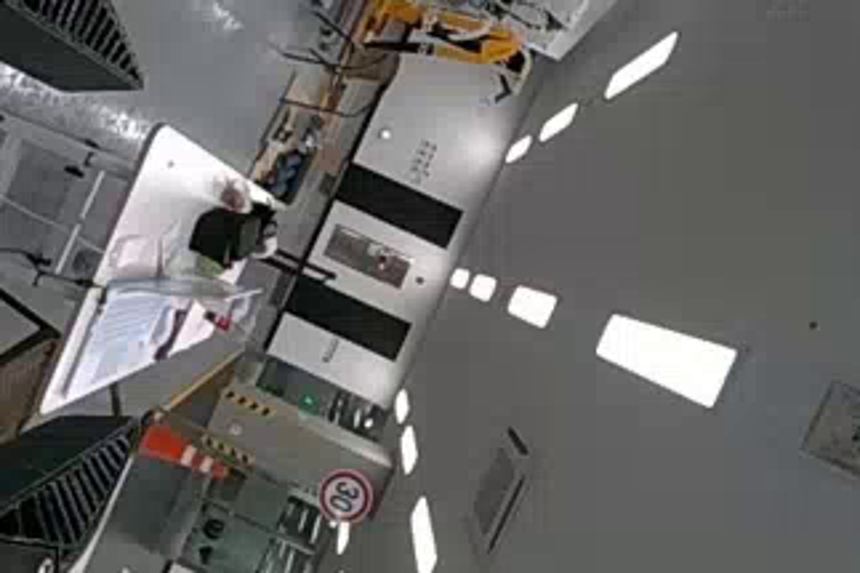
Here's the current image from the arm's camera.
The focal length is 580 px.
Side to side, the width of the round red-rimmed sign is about 0.4 m.
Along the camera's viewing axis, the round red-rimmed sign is 5.0 m out.
